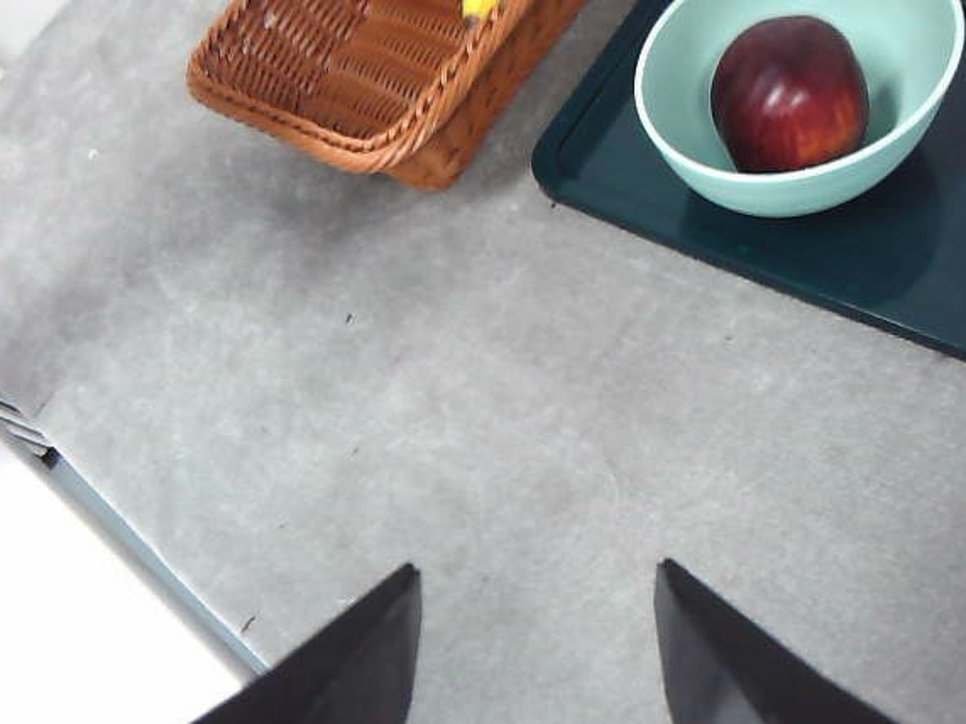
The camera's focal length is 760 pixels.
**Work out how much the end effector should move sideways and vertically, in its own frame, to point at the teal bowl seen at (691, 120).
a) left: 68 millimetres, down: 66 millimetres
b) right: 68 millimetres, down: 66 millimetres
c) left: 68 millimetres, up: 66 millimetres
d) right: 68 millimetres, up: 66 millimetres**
d

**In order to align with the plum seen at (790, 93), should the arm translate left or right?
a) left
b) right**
b

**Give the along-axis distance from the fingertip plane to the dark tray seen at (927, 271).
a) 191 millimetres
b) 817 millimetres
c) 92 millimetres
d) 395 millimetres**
a

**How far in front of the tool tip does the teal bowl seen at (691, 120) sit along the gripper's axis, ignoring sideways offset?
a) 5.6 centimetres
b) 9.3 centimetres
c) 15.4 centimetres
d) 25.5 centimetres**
d

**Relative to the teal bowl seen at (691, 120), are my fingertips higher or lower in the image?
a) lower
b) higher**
a

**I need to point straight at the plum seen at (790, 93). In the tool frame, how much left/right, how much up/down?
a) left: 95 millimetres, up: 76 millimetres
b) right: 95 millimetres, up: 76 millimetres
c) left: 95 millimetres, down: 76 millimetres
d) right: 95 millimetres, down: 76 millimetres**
b

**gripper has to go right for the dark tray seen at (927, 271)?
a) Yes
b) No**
a

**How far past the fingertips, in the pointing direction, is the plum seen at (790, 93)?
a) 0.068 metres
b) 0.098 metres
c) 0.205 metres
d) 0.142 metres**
c

